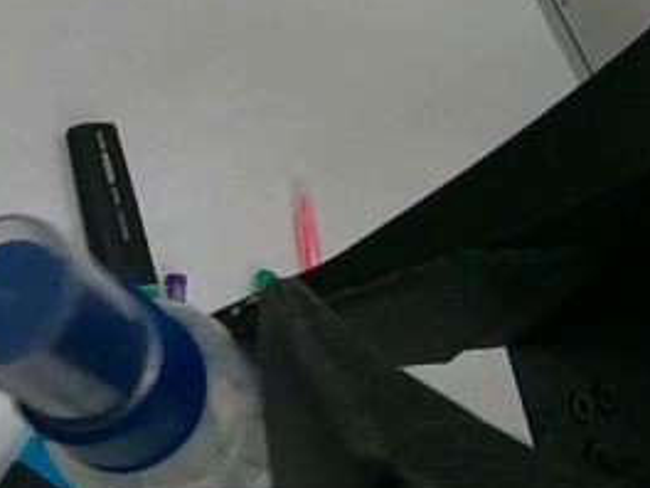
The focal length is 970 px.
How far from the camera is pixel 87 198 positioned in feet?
1.272

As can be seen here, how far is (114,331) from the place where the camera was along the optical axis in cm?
10.2

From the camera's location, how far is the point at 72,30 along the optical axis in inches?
16.17

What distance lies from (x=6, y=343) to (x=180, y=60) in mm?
373

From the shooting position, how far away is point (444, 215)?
0.535 ft

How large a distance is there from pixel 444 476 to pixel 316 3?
1.556 ft

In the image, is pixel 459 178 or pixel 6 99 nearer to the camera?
pixel 459 178

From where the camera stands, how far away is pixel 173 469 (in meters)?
0.121

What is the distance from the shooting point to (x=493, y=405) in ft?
1.799

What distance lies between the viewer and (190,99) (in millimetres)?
449

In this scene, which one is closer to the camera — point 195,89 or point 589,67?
point 195,89

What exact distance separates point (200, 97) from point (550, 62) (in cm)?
30.9

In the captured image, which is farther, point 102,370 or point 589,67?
point 589,67

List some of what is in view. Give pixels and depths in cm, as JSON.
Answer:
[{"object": "blue cap", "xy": [48, 319], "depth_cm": 9.3}]

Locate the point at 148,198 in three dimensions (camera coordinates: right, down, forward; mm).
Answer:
(-78, -20, 419)

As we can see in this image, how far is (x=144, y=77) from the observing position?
17.05 inches

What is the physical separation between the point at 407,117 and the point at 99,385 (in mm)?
468

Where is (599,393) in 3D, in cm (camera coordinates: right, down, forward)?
(4.9, 2.7, 18.7)
